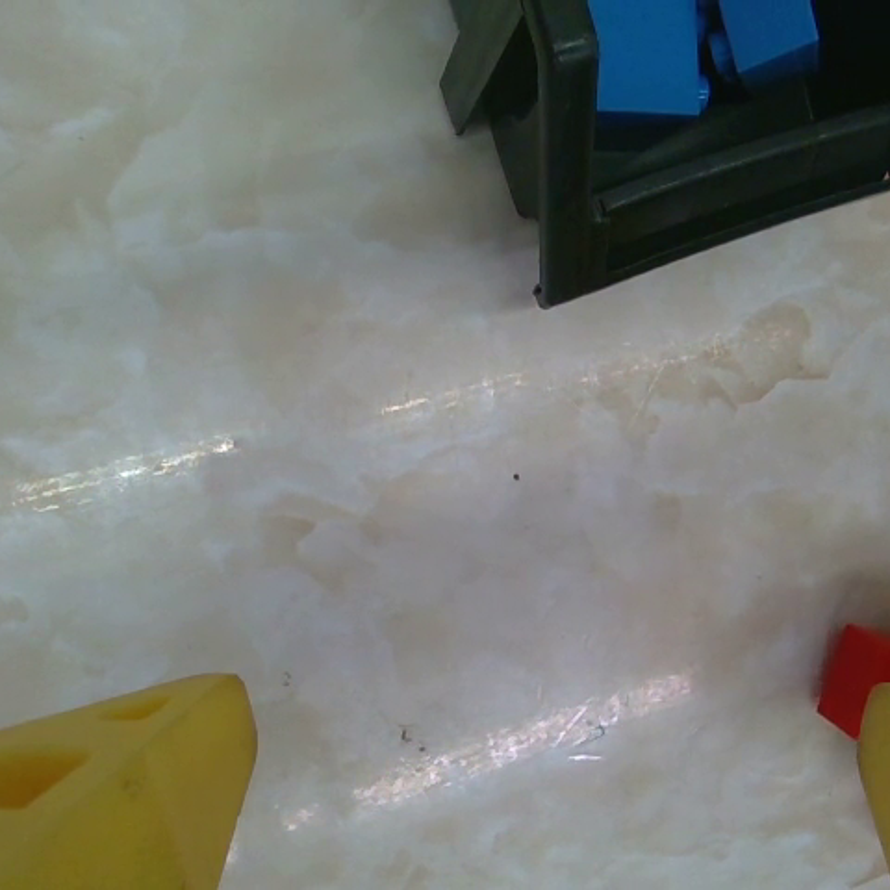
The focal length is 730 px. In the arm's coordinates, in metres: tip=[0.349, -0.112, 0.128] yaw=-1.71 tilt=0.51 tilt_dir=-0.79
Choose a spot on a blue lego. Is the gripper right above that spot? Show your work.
Blue lego: at (772, 32)
Where the gripper would land: (422, 554)
Error right in the image ≈ 0.075 m
Error up in the image ≈ 0.129 m
Image right, in the arm's axes = (cos(yaw), sin(yaw)) = (cos(-1.71), sin(-1.71)) = (-0.139, -0.990)
Image up, in the arm's axes = (-sin(yaw), cos(yaw)) = (0.990, -0.139)
Move = error right · image right + error up · image up = 0.075 · (-0.139, -0.990) + 0.129 · (0.990, -0.139) = (0.117, -0.092) m
Goal = tip + move = (0.349, -0.112) + (0.117, -0.092) = (0.466, -0.204) m
Distance to move = √(0.117² + (-0.092)²) = 0.149 m
Lined up (within 0.02 m)? 0.149 ≥ 0.02, so no
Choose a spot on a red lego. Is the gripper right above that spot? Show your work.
Red lego: at (866, 659)
Where the gripper would land: (422, 554)
Error right in the image ≈ 0.137 m
Error up in the image ≈ -0.038 m
Image right, in the arm's axes = (cos(yaw), sin(yaw)) = (cos(-1.71), sin(-1.71)) = (-0.139, -0.990)
Image up, in the arm's axes = (-sin(yaw), cos(yaw)) = (0.990, -0.139)
Move = error right · image right + error up · image up = 0.137 · (-0.139, -0.990) + (-0.038) · (0.990, -0.139) = (-0.057, -0.130) m
Goal = tip + move = (0.349, -0.112) + (-0.057, -0.130) = (0.292, -0.242) m
Distance to move = √((-0.057)² + (-0.130)²) = 0.142 m
Lined up (within 0.02 m)? 0.142 ≥ 0.02, so no
